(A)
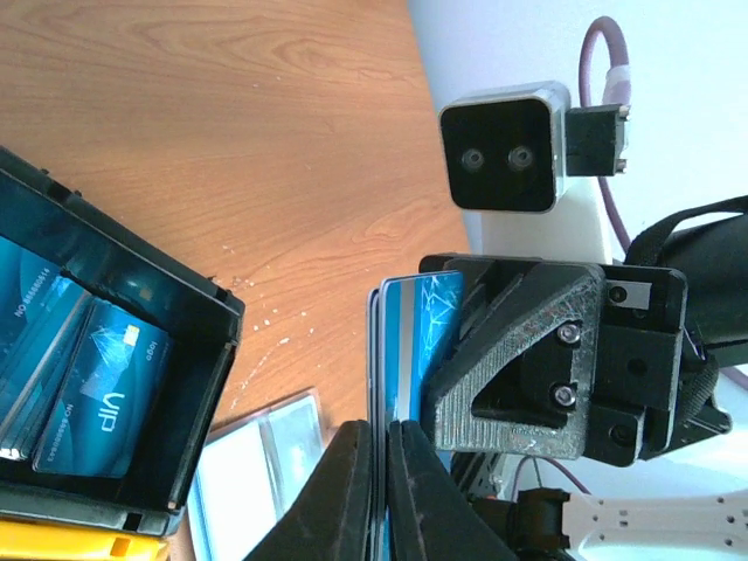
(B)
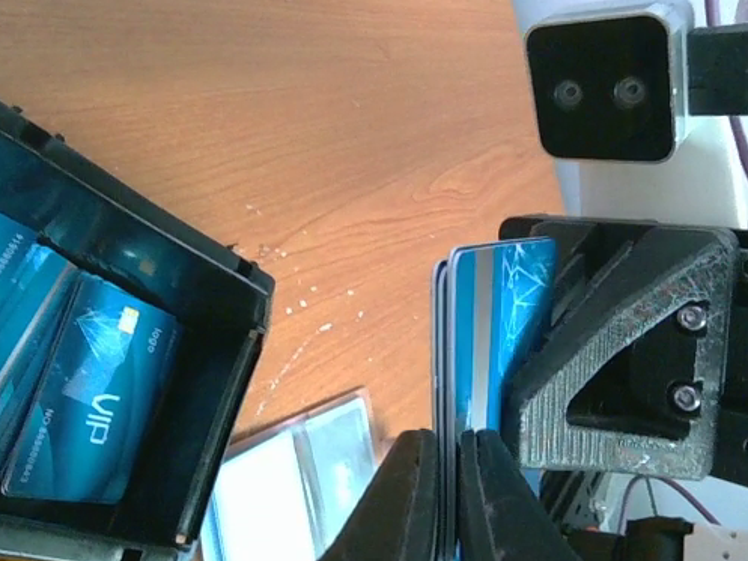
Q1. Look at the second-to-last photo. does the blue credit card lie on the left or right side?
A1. left

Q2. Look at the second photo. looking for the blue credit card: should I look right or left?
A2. left

